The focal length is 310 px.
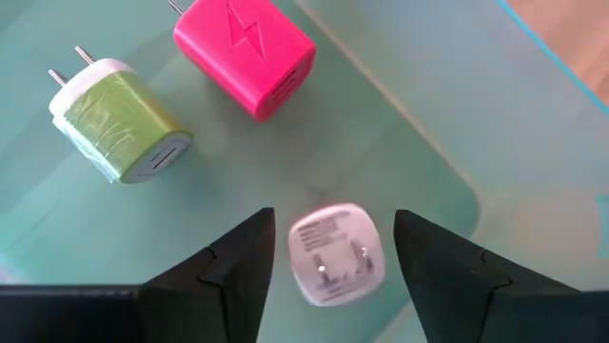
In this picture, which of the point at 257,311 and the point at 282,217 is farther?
the point at 282,217

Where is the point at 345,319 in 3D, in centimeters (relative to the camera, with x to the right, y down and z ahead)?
(1.8, 6.5, 13.7)

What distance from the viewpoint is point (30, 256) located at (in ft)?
0.425

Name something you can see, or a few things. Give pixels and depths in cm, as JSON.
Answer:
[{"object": "pink charger", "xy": [249, 51], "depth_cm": 10.9}, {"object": "green charger", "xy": [119, 118], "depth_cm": 10.8}, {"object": "white charger", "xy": [332, 256], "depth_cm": 10.4}]

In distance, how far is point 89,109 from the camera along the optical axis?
0.353 ft

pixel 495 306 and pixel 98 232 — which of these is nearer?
pixel 495 306

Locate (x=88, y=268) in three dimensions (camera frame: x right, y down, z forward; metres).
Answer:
(-0.094, 0.040, 0.131)

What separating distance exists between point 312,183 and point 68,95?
99mm

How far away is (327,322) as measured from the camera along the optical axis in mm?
136

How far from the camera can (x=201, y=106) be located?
0.139 meters

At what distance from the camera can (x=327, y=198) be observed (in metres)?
0.140

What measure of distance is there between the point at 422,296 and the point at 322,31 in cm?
12.0

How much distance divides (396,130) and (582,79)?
98 millimetres

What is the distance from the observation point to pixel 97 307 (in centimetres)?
3.4

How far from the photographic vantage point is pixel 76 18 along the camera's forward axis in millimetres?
137

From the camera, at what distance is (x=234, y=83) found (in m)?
0.111

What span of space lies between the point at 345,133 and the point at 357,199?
3.1 cm

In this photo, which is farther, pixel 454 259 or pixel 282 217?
pixel 282 217
